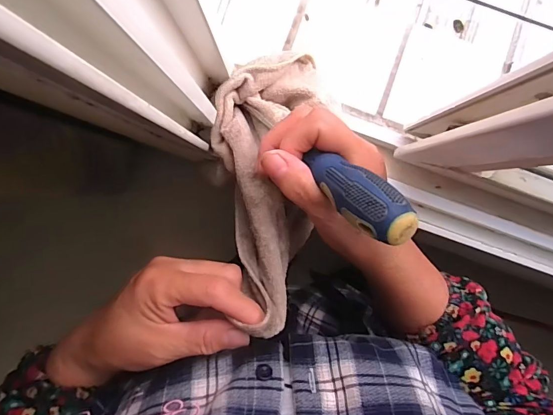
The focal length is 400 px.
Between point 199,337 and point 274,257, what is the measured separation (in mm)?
73

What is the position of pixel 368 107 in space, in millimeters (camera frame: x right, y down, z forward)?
(406, -440, 1734)

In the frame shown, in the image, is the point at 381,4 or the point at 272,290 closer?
the point at 272,290

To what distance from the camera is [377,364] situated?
0.261 meters

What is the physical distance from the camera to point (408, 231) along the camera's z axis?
199 mm

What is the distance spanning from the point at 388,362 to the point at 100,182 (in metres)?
1.129

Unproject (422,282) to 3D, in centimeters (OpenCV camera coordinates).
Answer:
(11.5, 5.9, 30.7)

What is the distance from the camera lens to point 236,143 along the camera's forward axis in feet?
1.035

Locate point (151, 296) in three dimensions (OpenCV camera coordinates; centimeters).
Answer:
(-8.1, 5.8, 25.6)

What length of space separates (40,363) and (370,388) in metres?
0.243

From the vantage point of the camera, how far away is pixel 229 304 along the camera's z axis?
0.830 feet

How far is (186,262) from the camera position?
0.925ft

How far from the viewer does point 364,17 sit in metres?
1.639

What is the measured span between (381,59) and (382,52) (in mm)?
28

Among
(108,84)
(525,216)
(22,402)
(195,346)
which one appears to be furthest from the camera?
(525,216)

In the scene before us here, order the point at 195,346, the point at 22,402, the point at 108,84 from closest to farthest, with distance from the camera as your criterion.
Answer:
the point at 108,84, the point at 195,346, the point at 22,402

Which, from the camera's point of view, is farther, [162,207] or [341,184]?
[162,207]

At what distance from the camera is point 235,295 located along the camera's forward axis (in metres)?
0.255

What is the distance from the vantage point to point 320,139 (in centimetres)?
24.1

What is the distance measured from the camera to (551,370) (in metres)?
1.718

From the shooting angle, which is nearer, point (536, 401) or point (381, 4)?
point (536, 401)

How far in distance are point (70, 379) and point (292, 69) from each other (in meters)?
0.302

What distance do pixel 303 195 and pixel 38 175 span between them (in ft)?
3.334
